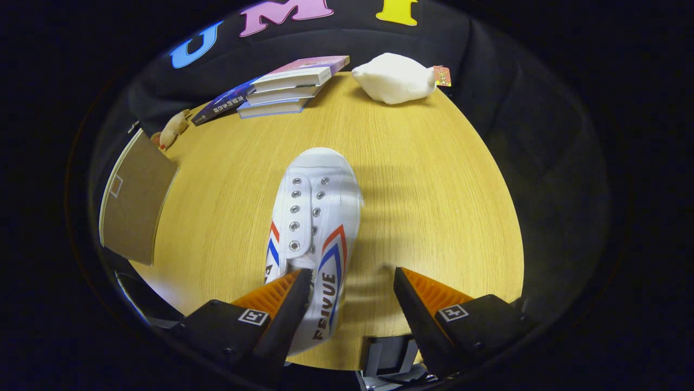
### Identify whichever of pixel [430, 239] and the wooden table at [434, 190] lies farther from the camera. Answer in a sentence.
Between the wooden table at [434, 190] and pixel [430, 239], the one that lies farther from the camera is the wooden table at [434, 190].

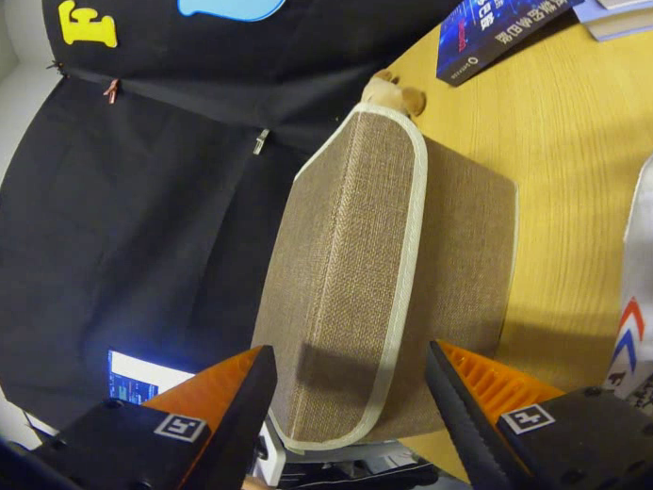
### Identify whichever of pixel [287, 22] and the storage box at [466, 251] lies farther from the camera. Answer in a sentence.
Between the storage box at [466, 251] and pixel [287, 22], the one that lies farther from the camera is pixel [287, 22].

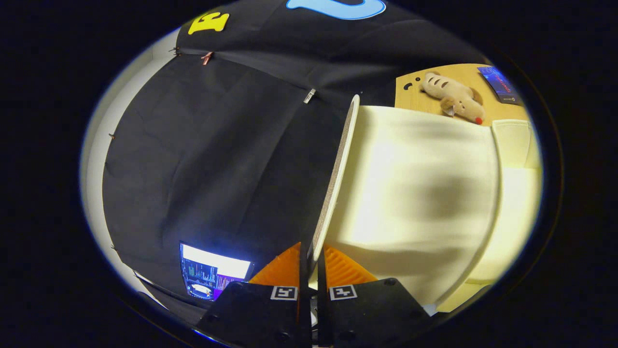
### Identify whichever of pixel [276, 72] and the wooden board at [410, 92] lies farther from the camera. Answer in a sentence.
Between the wooden board at [410, 92] and pixel [276, 72], the one that lies farther from the camera is pixel [276, 72].

